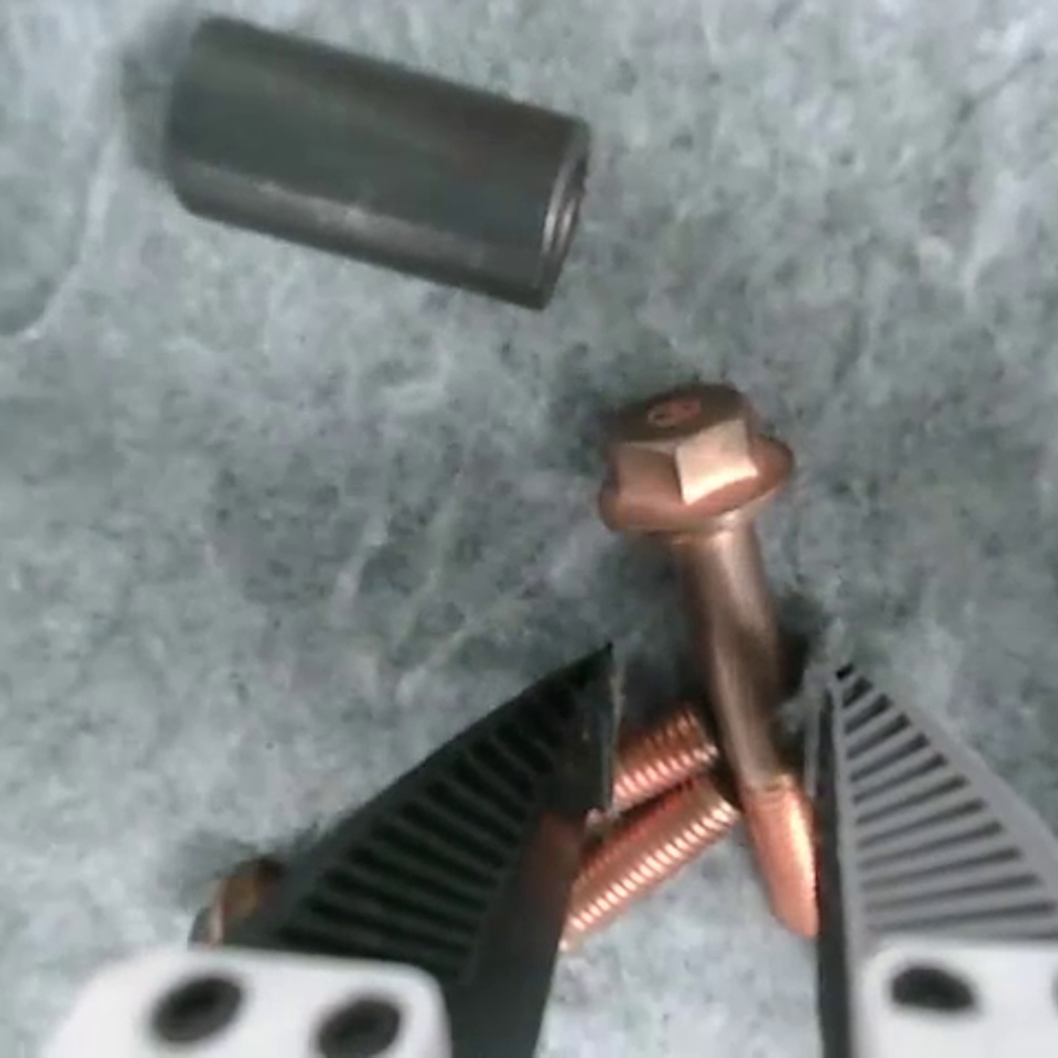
the loose sleeve longest dimension:
34 mm.
the loose sleeve physical width:
16 mm.
the loose sleeve z distance from camera:
82 mm.
